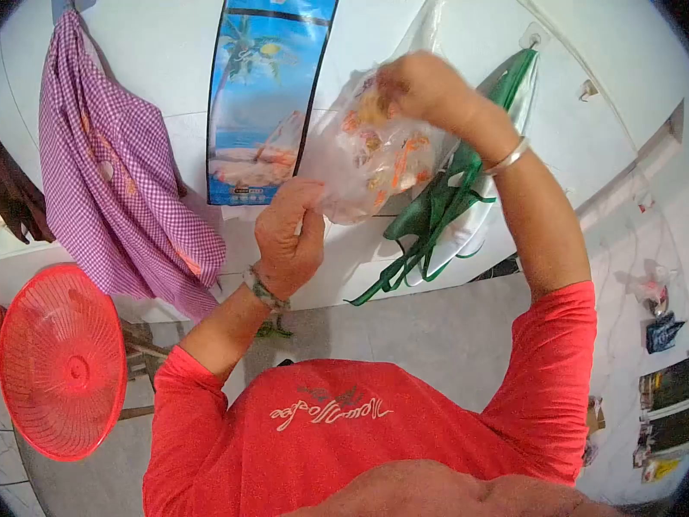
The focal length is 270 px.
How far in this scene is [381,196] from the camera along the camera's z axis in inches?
13.95

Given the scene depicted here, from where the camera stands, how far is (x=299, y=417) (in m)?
0.247

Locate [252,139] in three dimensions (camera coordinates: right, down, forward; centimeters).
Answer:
(-11.3, -14.8, 29.3)

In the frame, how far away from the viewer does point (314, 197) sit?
238mm

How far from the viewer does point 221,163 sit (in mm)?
304

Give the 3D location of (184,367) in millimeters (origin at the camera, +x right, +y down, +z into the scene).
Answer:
(-187, 128, 253)

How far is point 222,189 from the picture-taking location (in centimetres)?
33.9

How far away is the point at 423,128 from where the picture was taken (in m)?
0.328

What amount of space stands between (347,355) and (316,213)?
4.018ft

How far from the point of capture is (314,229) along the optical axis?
25.4 cm

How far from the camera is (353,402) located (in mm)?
287

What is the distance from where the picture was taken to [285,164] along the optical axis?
1.098 ft

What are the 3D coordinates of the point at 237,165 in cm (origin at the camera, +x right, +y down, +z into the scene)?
(-13.9, -12.3, 31.5)
